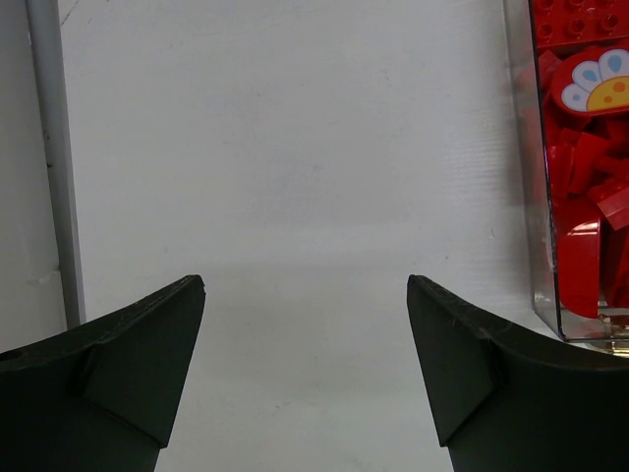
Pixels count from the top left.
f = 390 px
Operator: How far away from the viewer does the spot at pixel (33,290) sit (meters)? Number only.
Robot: 0.419
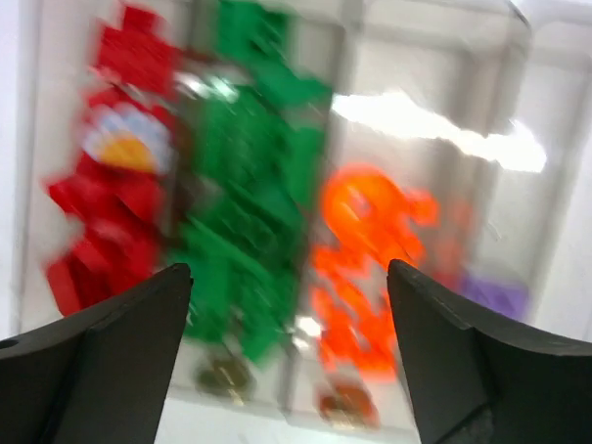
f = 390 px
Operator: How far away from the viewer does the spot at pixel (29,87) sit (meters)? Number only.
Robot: 0.253
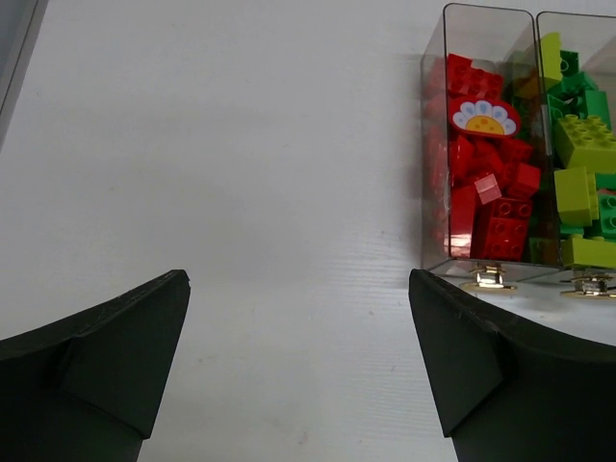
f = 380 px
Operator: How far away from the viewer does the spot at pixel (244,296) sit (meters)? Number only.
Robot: 0.304
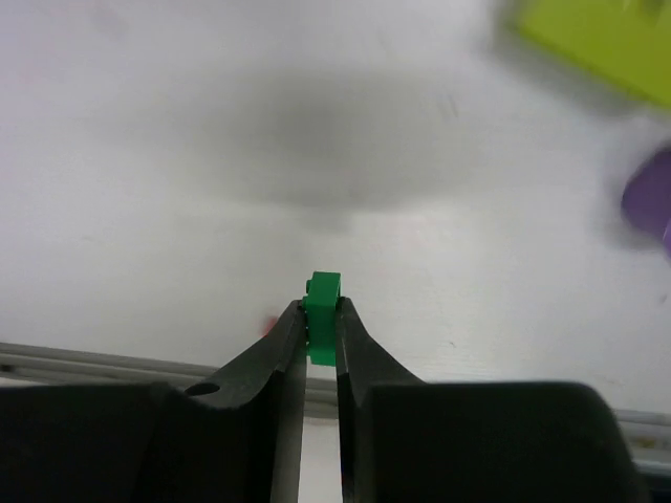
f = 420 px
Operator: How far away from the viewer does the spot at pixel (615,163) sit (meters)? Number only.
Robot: 0.160
